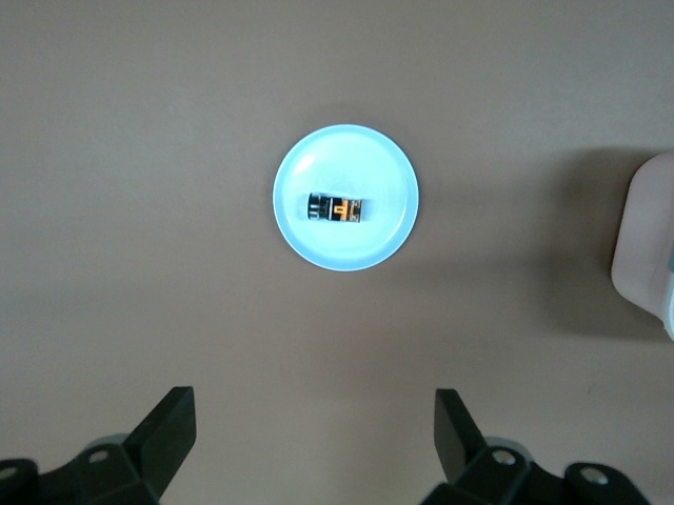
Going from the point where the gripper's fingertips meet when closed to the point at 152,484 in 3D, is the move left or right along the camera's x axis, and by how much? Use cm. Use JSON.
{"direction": "left", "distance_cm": 4.6}

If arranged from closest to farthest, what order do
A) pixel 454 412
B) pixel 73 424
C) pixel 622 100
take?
pixel 454 412 < pixel 622 100 < pixel 73 424

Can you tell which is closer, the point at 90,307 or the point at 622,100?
the point at 622,100

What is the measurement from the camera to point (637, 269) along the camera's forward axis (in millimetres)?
480

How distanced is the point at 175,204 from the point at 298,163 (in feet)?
0.580

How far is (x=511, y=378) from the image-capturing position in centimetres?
58.7

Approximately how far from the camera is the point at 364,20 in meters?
0.493

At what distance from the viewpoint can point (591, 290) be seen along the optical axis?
0.557 metres

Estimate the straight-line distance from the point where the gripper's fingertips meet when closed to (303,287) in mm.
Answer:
404

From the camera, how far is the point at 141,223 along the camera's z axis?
551 mm

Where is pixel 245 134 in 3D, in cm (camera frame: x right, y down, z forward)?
(-12.2, -15.8, 52.4)

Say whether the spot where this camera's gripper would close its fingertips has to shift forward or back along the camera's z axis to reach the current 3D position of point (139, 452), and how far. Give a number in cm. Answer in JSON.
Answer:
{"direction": "back", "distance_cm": 5.1}

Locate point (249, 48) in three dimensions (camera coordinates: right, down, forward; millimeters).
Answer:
(-113, -258, 502)

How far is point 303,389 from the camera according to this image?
1.961 feet

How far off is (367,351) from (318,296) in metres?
0.107

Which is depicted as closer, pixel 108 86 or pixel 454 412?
pixel 454 412

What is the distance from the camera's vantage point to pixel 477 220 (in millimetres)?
541

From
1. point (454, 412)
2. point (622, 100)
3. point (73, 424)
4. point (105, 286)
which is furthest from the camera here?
point (73, 424)

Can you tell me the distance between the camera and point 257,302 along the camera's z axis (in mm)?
571

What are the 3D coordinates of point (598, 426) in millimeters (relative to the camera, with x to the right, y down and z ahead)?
(383, 252, 600)

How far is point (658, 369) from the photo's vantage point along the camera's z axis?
1.900ft

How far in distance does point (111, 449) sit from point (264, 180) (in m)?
0.456

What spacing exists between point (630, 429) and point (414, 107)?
0.564 m

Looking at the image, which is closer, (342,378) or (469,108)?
(469,108)

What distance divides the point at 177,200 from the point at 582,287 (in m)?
0.563

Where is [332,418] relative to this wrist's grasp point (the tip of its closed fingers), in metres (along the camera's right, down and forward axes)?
(-0.002, 0.178, 0.442)

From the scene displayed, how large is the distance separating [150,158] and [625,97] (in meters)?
0.609
